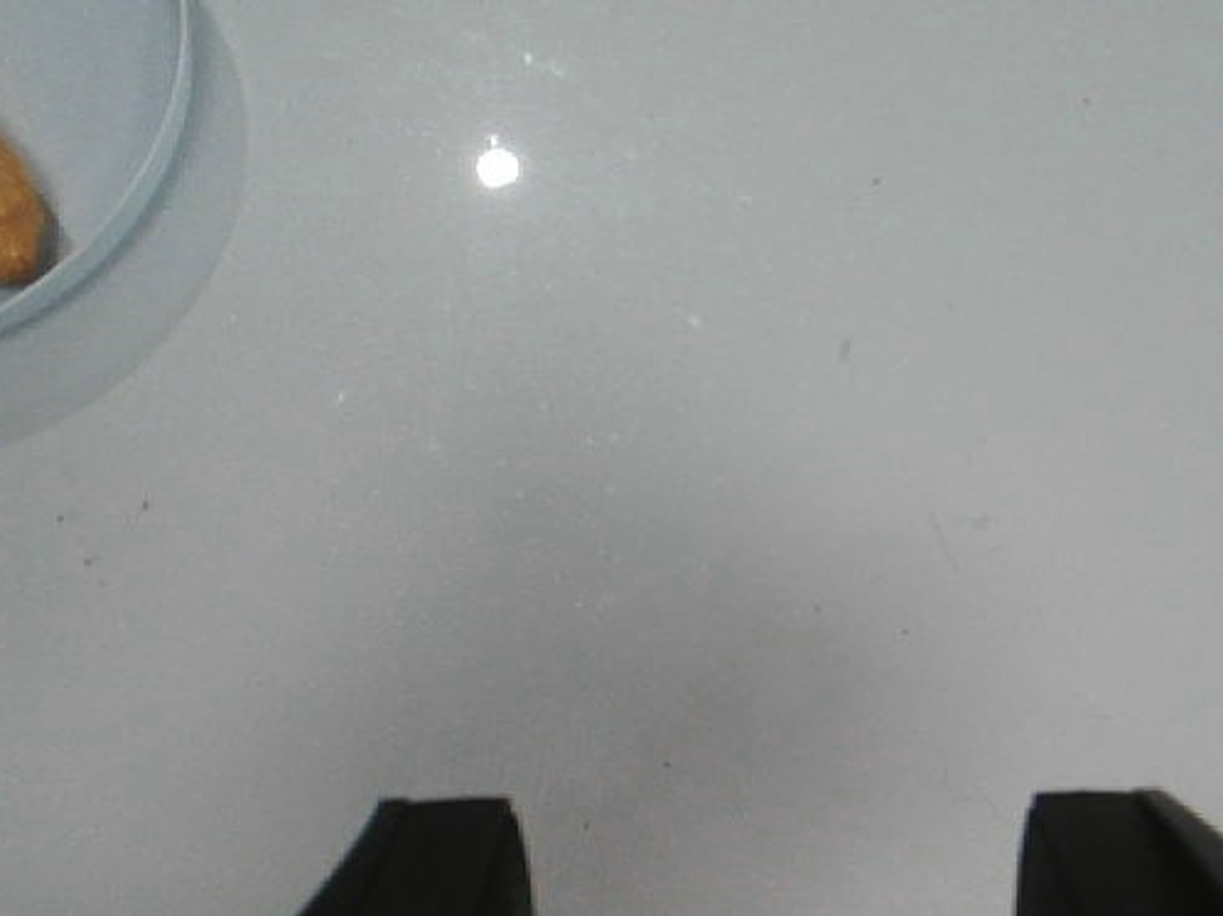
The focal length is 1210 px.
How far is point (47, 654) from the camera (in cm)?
32.9
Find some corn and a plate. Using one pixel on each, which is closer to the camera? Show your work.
Corn: at (6, 219), depth: about 33.1 cm
Plate: at (82, 84), depth: about 36.9 cm
Comparison: 33.1 < 36.9
Closer to the camera: corn
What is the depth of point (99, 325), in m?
0.35
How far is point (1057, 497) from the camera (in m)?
0.33
